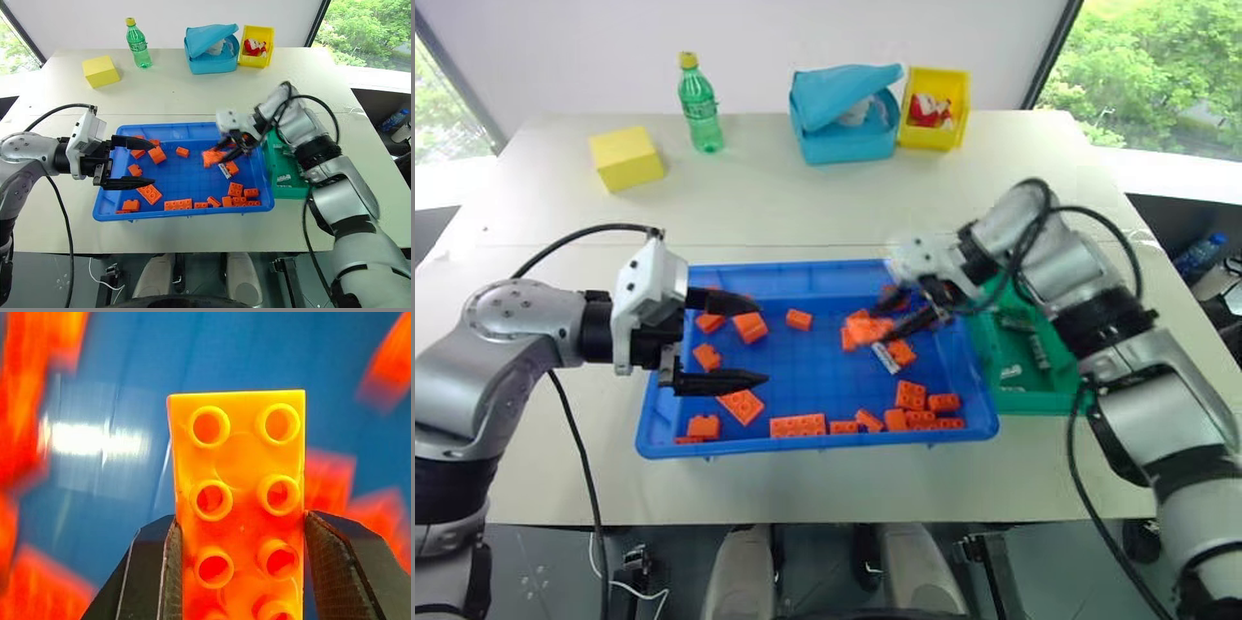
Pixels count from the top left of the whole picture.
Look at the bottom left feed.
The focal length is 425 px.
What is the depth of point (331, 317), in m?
0.185
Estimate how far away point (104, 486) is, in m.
0.176
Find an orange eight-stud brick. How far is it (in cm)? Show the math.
Location: (237, 533)
Opposite edges: (180, 524), (302, 519)
Size in the image = sqrt((302 - 180)^2 + (524 - 519)^2) = 122 px
Real size: about 2.8 cm
Depth = focal length * real size / size in the image = 425 * 2.8 / 122 = 9.8 cm
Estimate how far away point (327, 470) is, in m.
0.160
